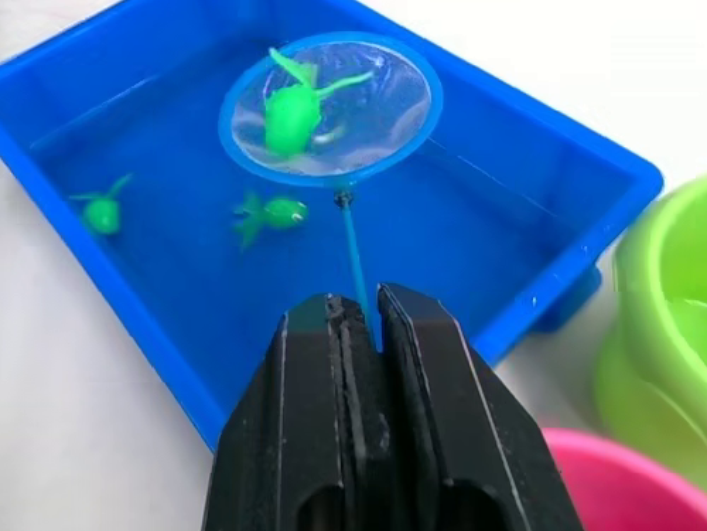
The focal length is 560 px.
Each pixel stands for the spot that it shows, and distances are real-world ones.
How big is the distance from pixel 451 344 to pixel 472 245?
20.3cm

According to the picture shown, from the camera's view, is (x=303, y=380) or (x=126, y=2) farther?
(x=126, y=2)

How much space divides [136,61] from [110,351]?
17.8cm

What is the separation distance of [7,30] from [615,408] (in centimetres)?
49.0

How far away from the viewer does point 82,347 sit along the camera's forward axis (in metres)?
0.264

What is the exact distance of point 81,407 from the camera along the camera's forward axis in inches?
9.82

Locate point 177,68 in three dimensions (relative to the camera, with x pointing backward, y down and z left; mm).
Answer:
(-348, -125, 112)

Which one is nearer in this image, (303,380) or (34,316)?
(303,380)

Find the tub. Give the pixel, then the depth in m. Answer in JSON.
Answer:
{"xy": [588, 170], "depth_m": 0.235}

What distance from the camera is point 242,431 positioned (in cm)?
6.2

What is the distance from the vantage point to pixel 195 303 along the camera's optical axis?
0.883 feet

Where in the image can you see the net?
(331, 108)

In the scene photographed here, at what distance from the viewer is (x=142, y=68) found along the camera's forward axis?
33.4 cm

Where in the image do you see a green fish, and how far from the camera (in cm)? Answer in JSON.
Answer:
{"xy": [293, 112], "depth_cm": 19.0}

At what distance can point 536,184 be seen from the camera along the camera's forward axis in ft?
0.855

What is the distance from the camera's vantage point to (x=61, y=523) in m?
0.226

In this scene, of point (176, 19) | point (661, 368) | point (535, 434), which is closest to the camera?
point (535, 434)

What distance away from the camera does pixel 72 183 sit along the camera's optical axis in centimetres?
31.0

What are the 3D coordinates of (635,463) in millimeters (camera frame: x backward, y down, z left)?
(-152, 54, -77)

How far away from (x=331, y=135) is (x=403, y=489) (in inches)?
5.62
